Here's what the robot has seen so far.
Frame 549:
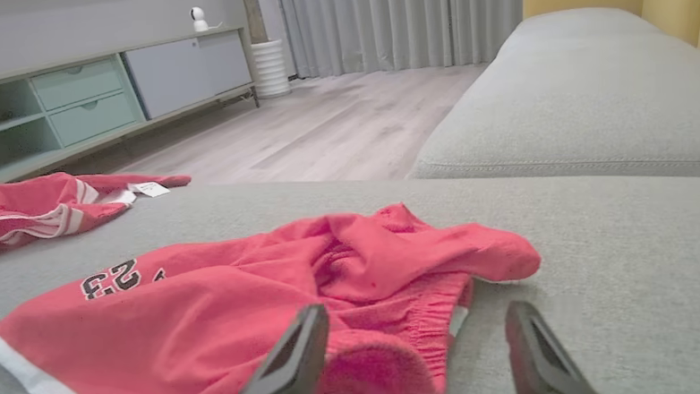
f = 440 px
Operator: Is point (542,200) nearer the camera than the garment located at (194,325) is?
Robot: nope
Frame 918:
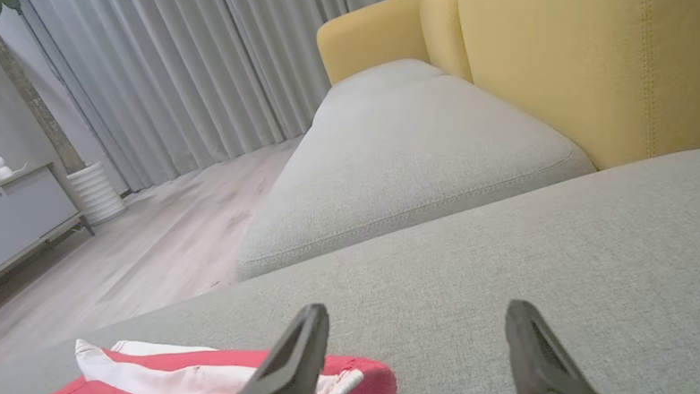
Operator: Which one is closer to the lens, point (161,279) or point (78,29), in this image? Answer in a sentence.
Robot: Of point (78,29) and point (161,279), the one nearer the lens is point (161,279).
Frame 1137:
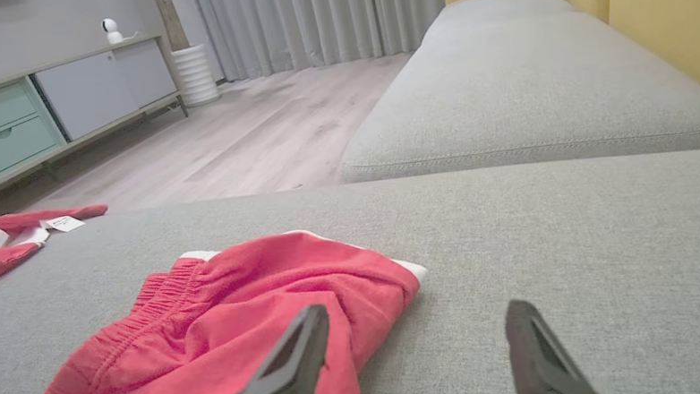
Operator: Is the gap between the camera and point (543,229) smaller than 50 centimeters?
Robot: yep
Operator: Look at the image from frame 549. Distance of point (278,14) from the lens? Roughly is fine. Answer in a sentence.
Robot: Point (278,14) appears at a camera distance of 407 centimeters.
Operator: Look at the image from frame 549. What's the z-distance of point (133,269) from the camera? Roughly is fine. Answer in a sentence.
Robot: Measured from the camera, point (133,269) is 30 centimeters away.
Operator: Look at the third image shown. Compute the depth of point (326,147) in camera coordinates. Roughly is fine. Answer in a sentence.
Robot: Point (326,147) has a depth from the camera of 191 centimeters.
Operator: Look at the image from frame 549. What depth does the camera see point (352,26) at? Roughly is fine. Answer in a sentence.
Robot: The depth at point (352,26) is 396 centimeters.
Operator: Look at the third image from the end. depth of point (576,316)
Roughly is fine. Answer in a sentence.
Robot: Point (576,316) has a depth from the camera of 21 centimeters.
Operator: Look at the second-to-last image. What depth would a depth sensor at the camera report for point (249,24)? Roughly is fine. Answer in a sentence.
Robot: The camera sees point (249,24) at a depth of 367 centimeters.
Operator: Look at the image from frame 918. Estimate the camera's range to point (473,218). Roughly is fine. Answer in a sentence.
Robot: In camera coordinates, point (473,218) has a depth of 41 centimeters.
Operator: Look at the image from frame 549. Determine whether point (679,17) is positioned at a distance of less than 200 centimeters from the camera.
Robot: yep
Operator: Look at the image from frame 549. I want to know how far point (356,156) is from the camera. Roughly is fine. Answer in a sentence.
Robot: In camera coordinates, point (356,156) has a depth of 186 centimeters.
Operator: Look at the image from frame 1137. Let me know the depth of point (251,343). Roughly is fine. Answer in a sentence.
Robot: The depth at point (251,343) is 18 centimeters.
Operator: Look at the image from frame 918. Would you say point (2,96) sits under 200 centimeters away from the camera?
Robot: nope
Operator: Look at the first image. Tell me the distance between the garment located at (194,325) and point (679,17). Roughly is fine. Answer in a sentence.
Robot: The 3D distance between the garment located at (194,325) and point (679,17) comes to 176 centimeters.
